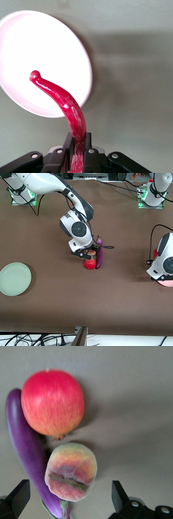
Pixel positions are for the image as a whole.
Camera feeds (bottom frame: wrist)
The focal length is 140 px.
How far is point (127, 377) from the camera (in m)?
0.19
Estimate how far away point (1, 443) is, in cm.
23.8
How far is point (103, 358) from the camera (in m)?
0.18
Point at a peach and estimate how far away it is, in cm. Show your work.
Position in the image: (71, 471)
Endpoints: (61, 499), (80, 444)
Span in pixels = sqrt((80 - 61)**2 + (499 - 444)**2) = 58 px
Real span ~ 7.6 cm
Depth = focal length * real span / span in pixels = 140 * 7.6 / 58 = 18.3 cm
